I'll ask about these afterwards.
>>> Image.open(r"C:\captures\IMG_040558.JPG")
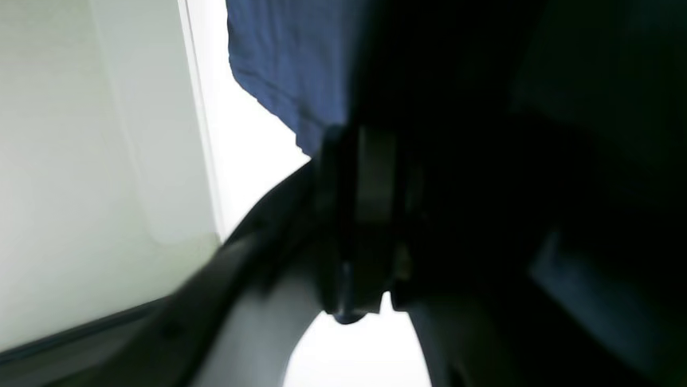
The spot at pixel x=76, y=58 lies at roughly 0.542 m from the camera.
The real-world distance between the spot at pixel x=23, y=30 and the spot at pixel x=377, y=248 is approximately 0.597 m.
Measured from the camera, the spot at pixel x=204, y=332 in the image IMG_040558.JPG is 0.062 m away.
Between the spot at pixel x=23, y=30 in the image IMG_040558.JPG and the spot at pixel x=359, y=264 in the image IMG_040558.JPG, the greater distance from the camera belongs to the spot at pixel x=23, y=30 in the image IMG_040558.JPG.
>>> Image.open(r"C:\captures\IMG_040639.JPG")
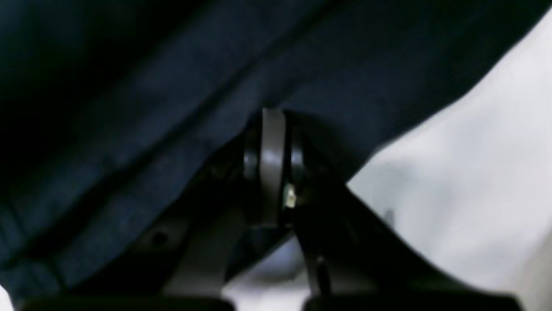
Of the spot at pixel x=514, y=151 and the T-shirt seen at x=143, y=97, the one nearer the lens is the T-shirt seen at x=143, y=97.
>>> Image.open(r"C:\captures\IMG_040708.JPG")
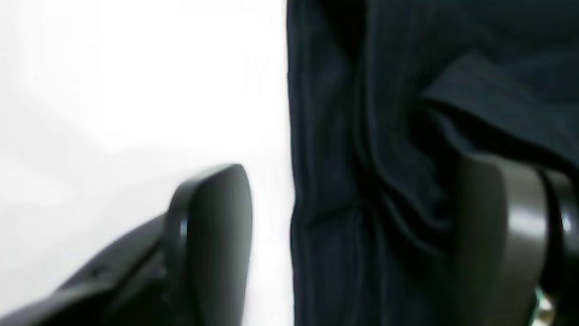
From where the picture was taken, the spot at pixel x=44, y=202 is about 0.127 m away.
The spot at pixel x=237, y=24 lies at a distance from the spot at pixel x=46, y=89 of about 0.047 m.
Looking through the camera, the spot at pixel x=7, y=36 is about 0.122 m away.
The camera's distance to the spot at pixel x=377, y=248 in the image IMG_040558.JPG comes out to 0.097 m.
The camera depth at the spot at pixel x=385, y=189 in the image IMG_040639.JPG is 0.137 m.
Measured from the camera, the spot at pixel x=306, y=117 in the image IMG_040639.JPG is 0.118 m away.
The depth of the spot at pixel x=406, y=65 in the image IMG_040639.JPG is 0.119 m.
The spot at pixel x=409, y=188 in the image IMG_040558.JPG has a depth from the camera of 0.096 m.
